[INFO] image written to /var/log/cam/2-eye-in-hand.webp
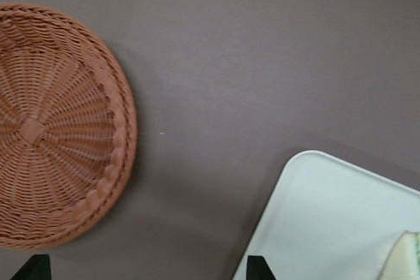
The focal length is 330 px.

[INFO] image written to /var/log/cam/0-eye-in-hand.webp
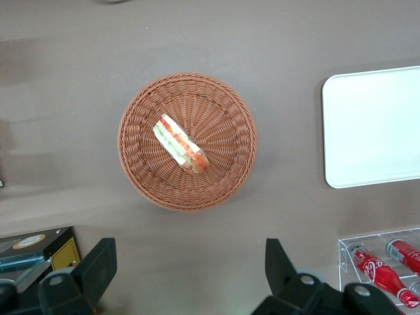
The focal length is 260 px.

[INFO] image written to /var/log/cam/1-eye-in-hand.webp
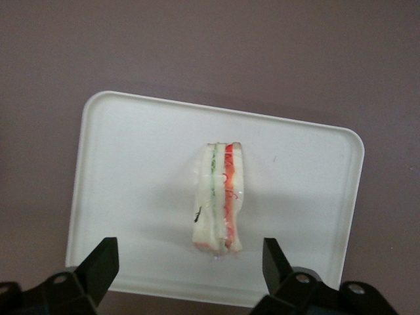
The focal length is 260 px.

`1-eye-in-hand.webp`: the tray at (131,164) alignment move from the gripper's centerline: Left by 9.5 cm, then up by 1.7 cm.
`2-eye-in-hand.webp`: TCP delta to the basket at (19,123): Left by 19.1 cm, then up by 4.5 cm, then forward by 28.3 cm.
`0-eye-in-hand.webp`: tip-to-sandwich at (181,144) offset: Left by 4.3 cm, then up by 3.1 cm, then forward by 32.7 cm.
